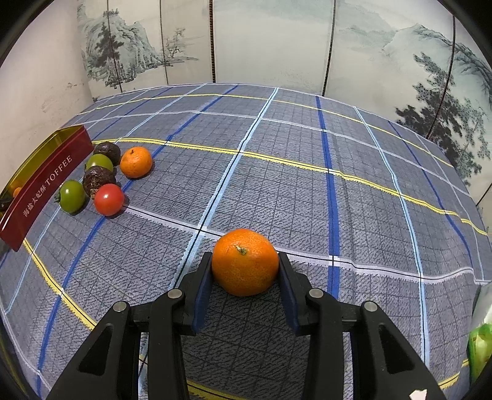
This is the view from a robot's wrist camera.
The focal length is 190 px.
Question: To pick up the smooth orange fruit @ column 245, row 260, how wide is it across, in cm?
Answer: Somewhere near 3.8 centimeters.

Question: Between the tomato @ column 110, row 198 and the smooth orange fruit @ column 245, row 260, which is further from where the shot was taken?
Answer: The tomato, by depth.

